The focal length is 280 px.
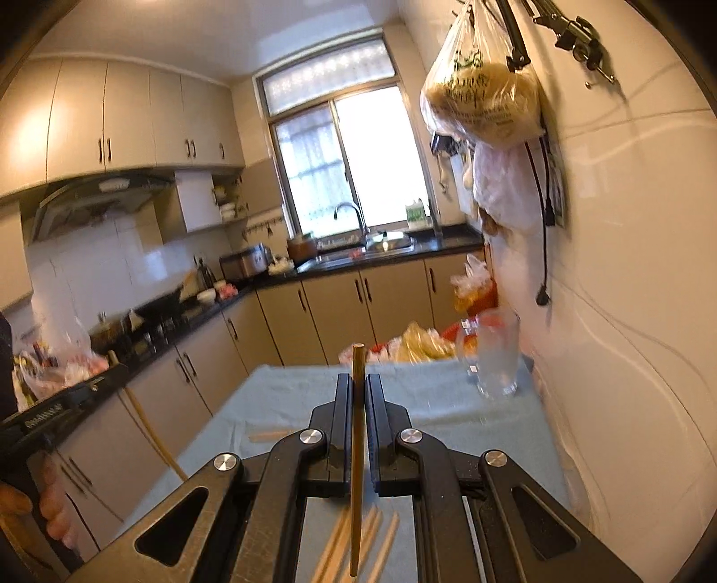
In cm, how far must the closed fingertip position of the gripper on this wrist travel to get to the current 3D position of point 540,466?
36.2

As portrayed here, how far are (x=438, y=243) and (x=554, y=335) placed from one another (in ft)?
3.50

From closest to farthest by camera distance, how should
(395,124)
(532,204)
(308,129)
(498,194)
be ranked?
(532,204), (498,194), (395,124), (308,129)

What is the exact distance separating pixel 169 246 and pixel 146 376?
111.7cm

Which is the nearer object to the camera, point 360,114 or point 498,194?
point 498,194

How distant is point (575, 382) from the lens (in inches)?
16.67

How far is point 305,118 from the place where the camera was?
73.06 inches

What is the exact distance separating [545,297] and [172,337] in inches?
57.23

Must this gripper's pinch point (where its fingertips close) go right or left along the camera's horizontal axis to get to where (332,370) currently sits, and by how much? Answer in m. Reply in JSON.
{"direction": "left", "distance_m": 0.053}

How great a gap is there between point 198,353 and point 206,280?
2.546ft

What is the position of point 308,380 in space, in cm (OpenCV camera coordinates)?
(-11.2, 17.5, 65.9)

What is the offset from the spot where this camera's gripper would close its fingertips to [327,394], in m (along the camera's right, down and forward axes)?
(-0.059, 0.152, 0.459)

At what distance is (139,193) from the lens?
1.03 m

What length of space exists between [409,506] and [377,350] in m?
0.74

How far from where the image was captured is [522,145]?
1.464 feet

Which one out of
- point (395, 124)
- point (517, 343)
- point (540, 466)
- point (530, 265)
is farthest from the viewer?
point (395, 124)

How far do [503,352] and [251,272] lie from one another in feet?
5.31

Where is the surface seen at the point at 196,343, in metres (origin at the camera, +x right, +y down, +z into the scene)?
(-0.787, 0.172, 1.214)

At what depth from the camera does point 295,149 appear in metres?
1.98

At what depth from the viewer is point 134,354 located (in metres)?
0.99

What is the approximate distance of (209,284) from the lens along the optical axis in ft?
5.92

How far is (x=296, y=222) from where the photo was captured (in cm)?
217.7

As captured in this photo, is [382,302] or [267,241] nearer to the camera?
[382,302]

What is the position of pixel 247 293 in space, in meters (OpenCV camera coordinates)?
(-0.675, -0.102, 1.667)

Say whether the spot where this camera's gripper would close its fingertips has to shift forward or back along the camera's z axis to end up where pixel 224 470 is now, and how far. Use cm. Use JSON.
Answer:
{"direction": "back", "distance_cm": 7.3}

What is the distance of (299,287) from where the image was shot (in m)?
1.66

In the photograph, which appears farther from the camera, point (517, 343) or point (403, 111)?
point (403, 111)
